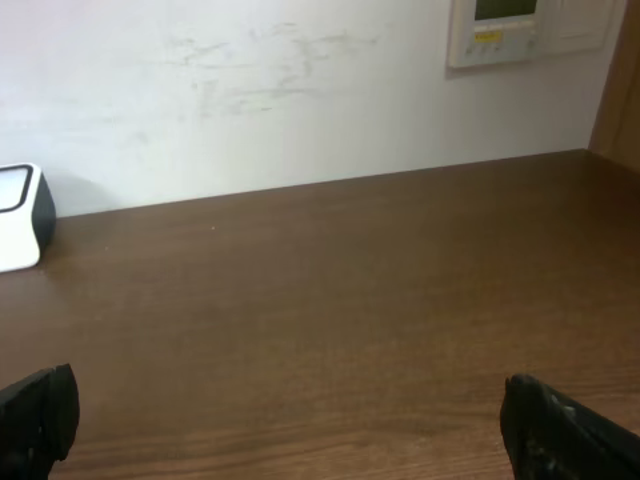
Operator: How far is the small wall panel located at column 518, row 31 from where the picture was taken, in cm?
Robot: 60.3 centimetres from the camera.
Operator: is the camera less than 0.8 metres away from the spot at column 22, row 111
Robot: yep
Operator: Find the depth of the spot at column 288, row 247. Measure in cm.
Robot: Somewhere near 49.0 centimetres.
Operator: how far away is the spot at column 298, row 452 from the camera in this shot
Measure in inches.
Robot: About 10.6 inches from the camera.
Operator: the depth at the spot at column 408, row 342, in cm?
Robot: The depth is 35.3 centimetres.
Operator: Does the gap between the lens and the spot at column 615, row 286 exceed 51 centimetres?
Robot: nope
